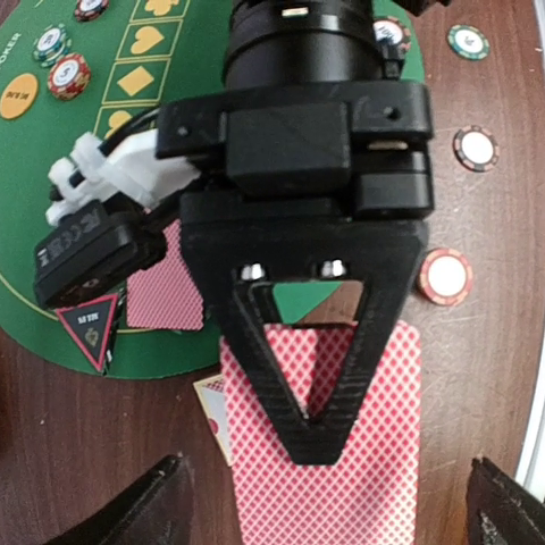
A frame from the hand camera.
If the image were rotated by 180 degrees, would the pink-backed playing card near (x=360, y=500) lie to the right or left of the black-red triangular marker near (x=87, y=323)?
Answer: left
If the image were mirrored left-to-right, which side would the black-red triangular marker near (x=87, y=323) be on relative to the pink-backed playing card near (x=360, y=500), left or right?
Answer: right
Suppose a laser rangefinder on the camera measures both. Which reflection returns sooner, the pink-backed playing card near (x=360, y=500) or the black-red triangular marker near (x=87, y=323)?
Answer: the pink-backed playing card
